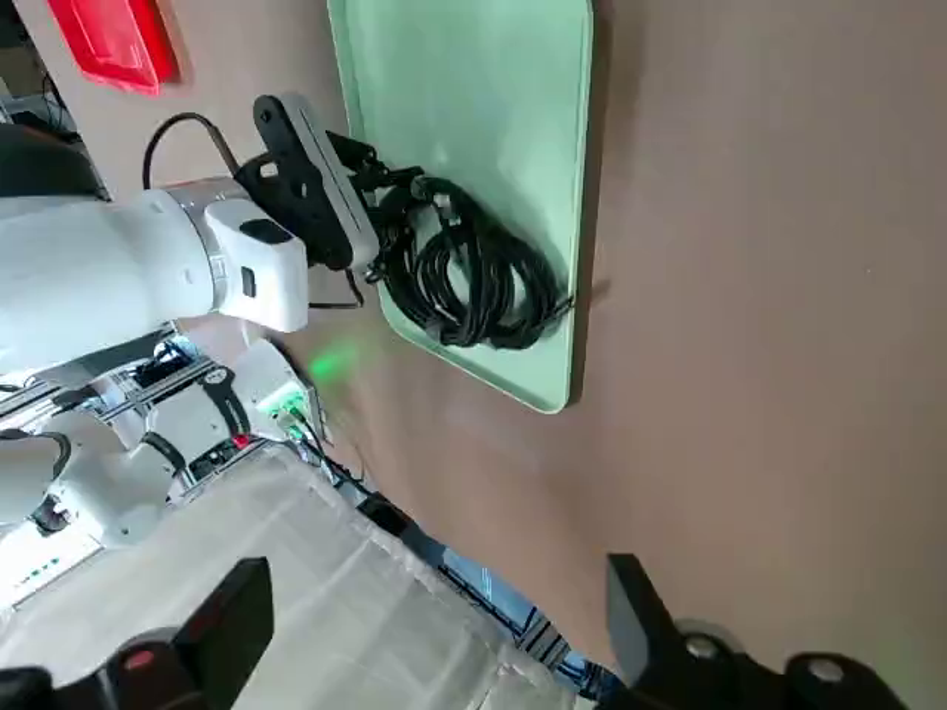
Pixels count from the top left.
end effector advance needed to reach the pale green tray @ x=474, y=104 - 322 mm
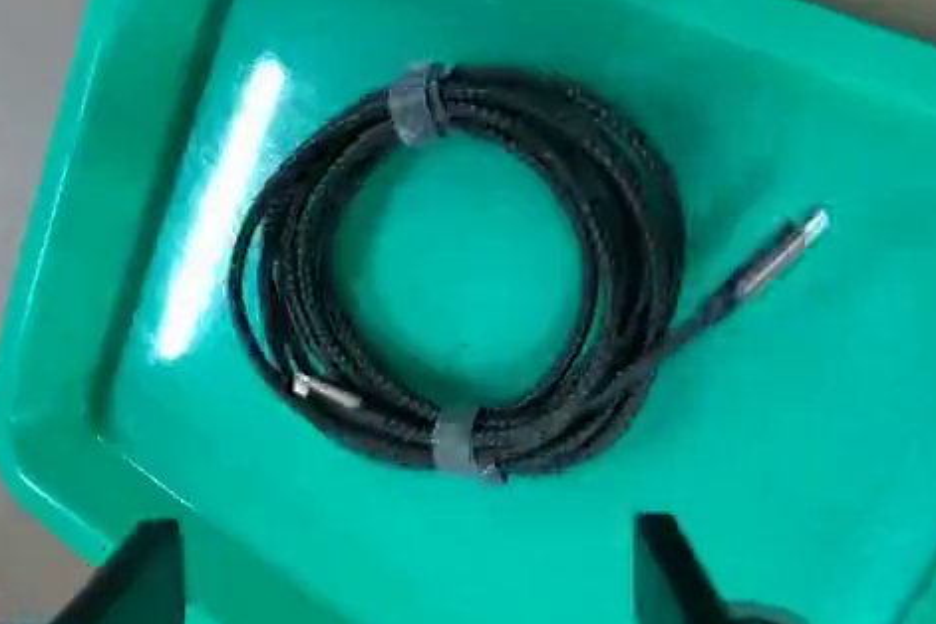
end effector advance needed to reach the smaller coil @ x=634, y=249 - 57 mm
